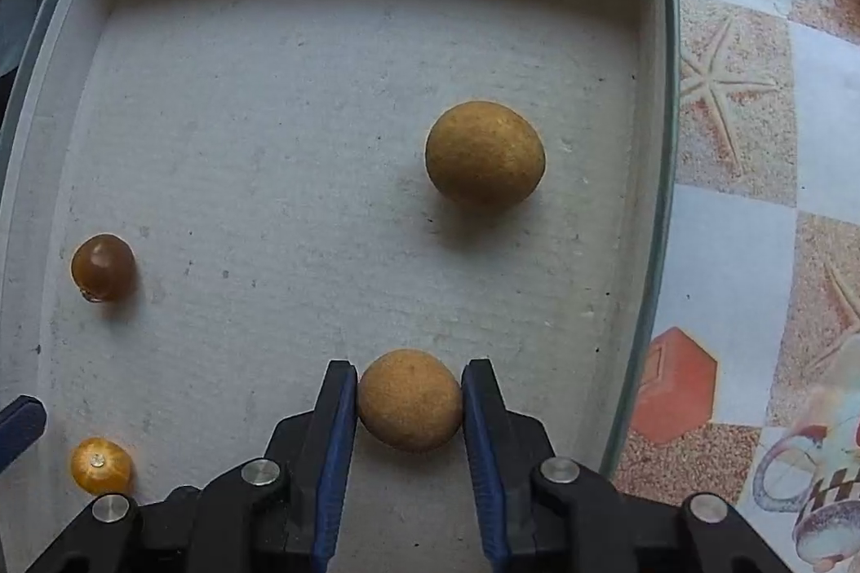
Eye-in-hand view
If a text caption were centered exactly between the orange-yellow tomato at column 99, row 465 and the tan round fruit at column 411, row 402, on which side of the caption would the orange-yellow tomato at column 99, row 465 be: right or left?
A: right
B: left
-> B
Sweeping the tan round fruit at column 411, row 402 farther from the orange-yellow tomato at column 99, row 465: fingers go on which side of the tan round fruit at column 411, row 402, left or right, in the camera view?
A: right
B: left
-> B
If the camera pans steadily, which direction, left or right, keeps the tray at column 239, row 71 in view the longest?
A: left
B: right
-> A
